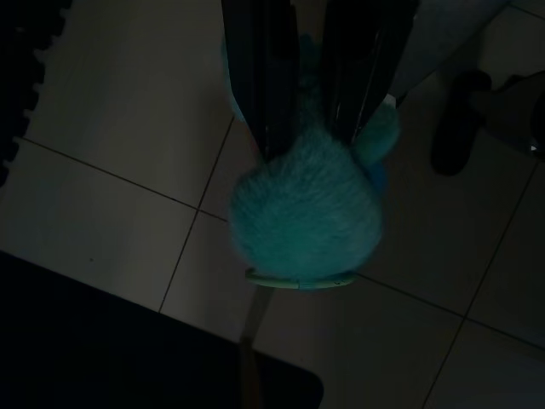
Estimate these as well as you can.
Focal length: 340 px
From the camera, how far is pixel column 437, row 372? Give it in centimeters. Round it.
75 cm
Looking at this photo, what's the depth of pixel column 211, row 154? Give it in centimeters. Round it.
69 cm
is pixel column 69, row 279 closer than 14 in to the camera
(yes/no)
no
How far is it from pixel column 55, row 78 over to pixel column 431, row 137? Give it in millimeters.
780 mm
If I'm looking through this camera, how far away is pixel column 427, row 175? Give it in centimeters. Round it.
68 cm
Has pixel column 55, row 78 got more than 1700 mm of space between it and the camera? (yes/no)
no
